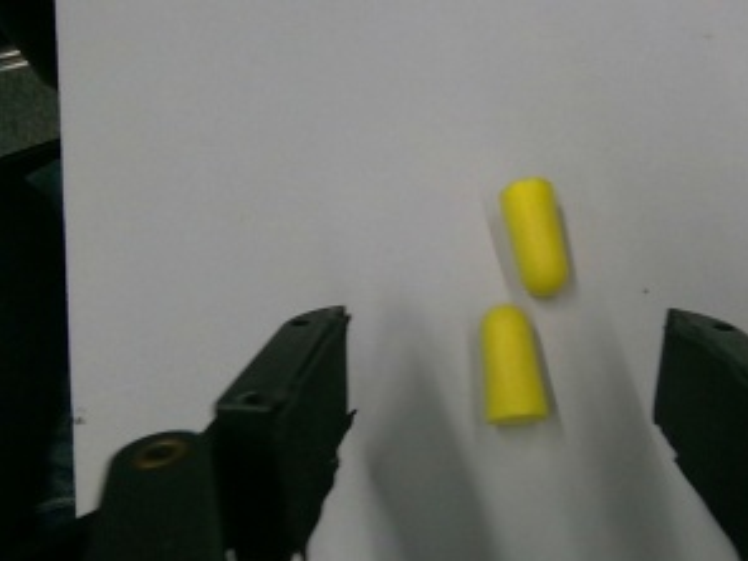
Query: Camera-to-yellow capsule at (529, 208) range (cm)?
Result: 11.8
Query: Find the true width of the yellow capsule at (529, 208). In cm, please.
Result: 1.0
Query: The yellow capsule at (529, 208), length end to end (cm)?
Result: 2.6
